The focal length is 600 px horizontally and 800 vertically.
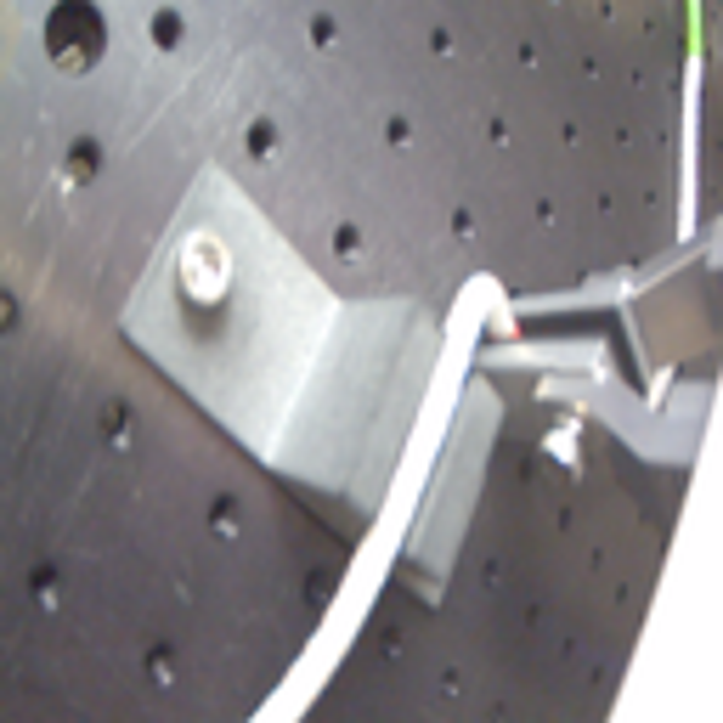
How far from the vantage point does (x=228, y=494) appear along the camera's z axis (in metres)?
0.107

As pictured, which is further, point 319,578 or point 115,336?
point 319,578

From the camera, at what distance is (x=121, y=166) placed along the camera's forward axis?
92mm

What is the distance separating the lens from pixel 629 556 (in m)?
0.193

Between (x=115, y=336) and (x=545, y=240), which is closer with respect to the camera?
(x=115, y=336)

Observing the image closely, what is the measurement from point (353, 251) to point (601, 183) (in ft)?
0.318

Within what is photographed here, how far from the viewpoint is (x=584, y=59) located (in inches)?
6.74

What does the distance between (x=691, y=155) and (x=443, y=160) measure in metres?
0.142

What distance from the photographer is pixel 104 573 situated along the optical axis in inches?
3.59

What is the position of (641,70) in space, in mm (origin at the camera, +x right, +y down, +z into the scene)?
(102, -83, 195)

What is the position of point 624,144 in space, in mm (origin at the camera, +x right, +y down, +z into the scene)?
(89, -58, 188)

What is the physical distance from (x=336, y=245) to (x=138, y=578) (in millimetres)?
67

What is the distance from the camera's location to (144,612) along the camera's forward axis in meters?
0.095

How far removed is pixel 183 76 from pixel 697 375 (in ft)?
0.720

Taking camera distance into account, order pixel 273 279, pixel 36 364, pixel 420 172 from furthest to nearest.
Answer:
pixel 420 172
pixel 273 279
pixel 36 364

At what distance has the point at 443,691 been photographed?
14.3cm

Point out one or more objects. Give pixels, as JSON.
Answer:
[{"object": "cable", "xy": [403, 488]}]

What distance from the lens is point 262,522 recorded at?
0.358 ft
